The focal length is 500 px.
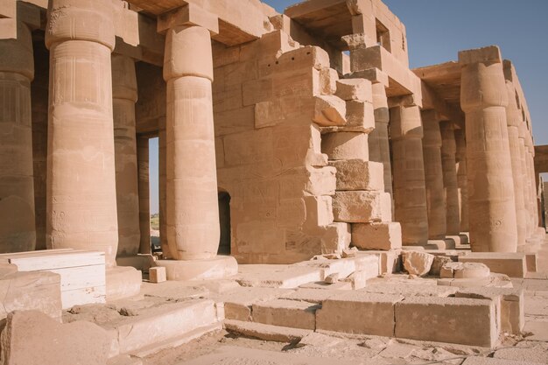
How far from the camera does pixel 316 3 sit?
1436cm

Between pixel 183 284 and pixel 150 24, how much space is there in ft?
20.7

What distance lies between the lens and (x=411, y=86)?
16422 millimetres

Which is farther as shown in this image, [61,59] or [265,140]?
[265,140]

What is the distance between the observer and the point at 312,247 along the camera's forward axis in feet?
35.0

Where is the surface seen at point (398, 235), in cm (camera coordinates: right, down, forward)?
(295, 126, 1171)

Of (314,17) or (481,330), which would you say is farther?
(314,17)

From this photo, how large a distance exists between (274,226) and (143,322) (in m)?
6.34

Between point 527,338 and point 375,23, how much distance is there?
12.3m

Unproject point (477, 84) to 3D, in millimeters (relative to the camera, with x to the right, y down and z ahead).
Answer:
(5951, -2867, 14477)

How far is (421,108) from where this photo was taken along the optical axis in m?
18.0

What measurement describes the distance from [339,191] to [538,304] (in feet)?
17.2

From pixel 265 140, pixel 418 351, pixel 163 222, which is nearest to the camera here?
pixel 418 351

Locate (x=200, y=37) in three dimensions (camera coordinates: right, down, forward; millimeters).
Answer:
(-1380, -2710, 9234)

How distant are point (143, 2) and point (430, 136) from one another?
43.8 feet

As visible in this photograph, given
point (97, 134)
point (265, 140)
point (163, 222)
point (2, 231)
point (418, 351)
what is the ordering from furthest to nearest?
point (163, 222) > point (265, 140) > point (2, 231) > point (97, 134) > point (418, 351)

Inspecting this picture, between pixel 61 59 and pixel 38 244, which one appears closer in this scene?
pixel 61 59

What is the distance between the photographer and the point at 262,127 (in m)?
11.3

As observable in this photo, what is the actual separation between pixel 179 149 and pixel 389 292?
4.57m

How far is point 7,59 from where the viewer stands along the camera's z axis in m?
9.26

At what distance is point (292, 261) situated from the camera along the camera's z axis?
10867 mm

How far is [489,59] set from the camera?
14289 mm

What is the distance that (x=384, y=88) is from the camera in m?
14.7
